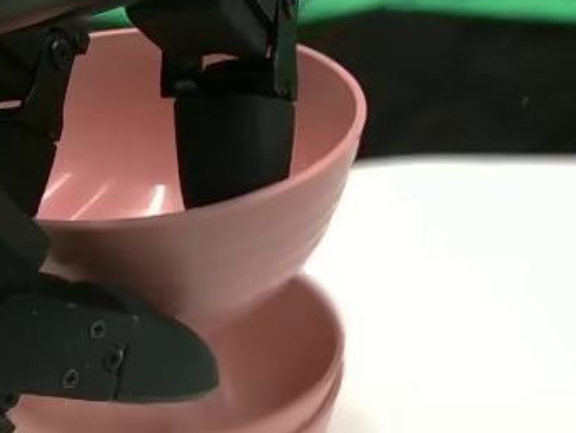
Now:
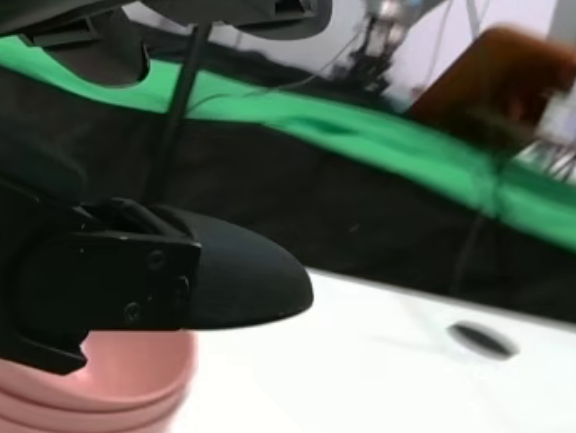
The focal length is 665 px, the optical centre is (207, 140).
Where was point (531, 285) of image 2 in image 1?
out of view
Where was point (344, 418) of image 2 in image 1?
[551, 338]
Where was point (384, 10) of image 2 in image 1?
out of view
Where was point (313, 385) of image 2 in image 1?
[498, 300]
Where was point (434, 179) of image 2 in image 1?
out of view
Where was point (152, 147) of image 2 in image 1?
hidden
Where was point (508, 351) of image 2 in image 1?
out of view
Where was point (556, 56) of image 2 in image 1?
out of view
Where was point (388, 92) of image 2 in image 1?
out of view
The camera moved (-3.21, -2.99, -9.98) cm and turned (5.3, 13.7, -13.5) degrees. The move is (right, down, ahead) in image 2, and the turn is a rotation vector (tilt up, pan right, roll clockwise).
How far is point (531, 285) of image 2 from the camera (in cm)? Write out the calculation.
Match in image 1: out of view, so can't triangulate
Depth by eye ≈ 90.3 cm
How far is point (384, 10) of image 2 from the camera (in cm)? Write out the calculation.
Match in image 1: out of view, so can't triangulate
Depth by eye ≈ 129.7 cm
